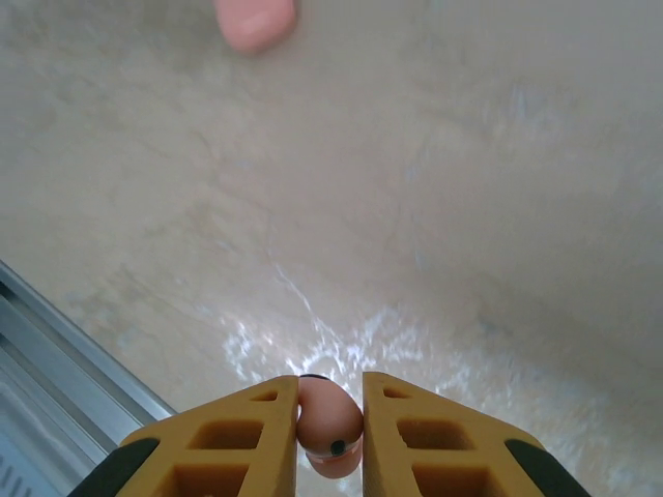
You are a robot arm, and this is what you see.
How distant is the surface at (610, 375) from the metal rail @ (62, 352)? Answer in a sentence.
In the real scene, the metal rail @ (62, 352) and the surface at (610, 375) are separated by 0.308 m, point to point.
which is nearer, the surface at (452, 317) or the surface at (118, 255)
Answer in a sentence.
Comparing how far the surface at (452, 317) and the surface at (118, 255) are from the camera, the nearer is the surface at (452, 317).
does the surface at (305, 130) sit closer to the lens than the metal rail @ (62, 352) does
yep
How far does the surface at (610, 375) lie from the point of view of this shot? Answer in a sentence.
The image puts the surface at (610, 375) at a depth of 0.165 m.
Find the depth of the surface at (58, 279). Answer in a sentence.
From the look of it, the surface at (58, 279) is 0.274 m from the camera.
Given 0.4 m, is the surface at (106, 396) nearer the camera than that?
yep
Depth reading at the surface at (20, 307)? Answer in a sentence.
From the look of it, the surface at (20, 307) is 0.284 m from the camera.
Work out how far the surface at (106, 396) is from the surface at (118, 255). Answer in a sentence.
distance from the surface at (106, 396) to the surface at (118, 255) is roughly 0.087 m
